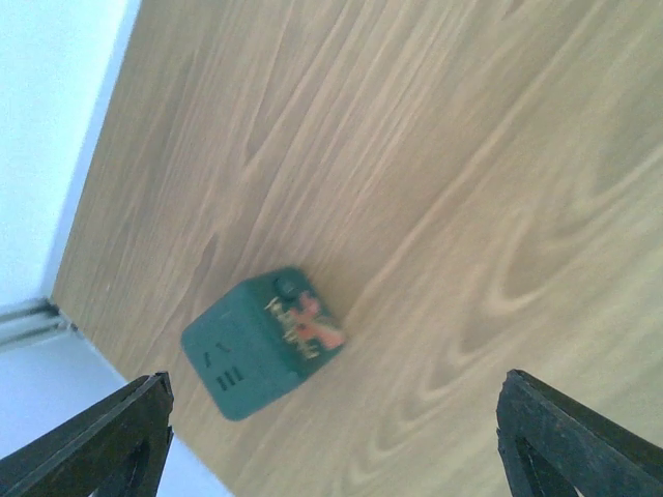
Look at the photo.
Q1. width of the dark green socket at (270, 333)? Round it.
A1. 7 centimetres wide.

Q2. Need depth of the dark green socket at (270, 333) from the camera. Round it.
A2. Depth: 19 centimetres.

